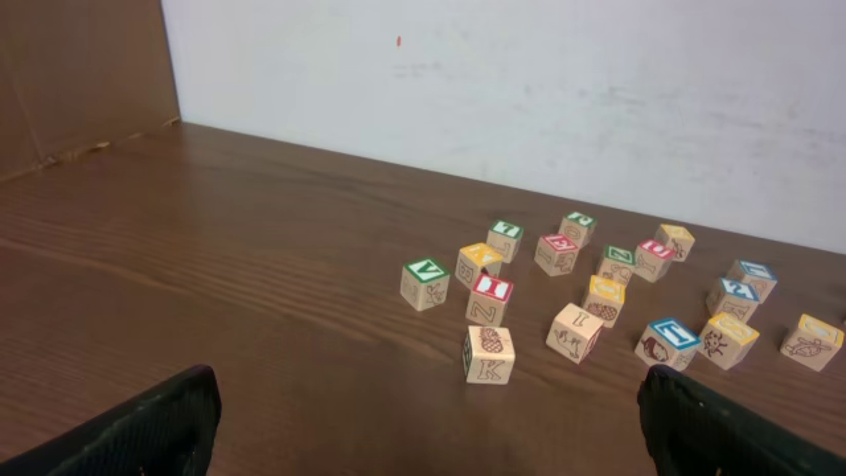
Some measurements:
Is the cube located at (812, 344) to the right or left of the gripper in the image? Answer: Right.
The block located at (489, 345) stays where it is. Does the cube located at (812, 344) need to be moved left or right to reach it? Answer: Left.
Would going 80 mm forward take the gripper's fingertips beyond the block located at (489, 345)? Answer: No.
